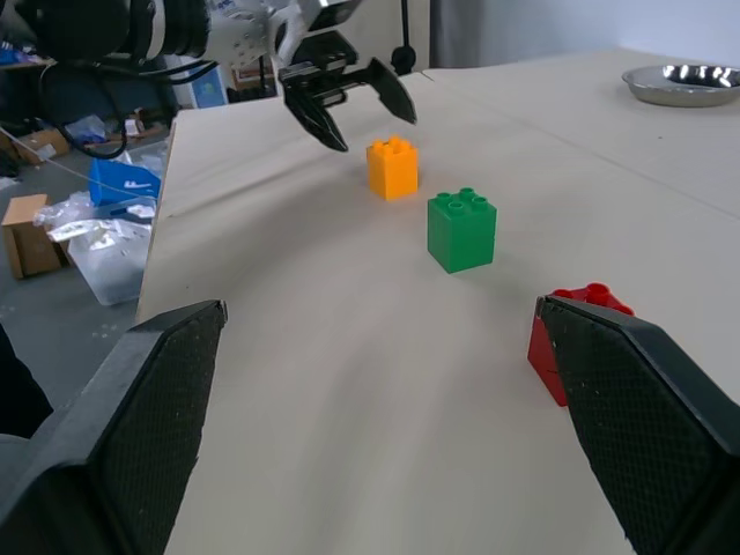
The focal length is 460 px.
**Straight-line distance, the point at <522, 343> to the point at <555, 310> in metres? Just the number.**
0.144

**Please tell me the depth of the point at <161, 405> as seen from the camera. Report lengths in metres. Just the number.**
0.069

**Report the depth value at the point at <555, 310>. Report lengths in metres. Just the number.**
0.099

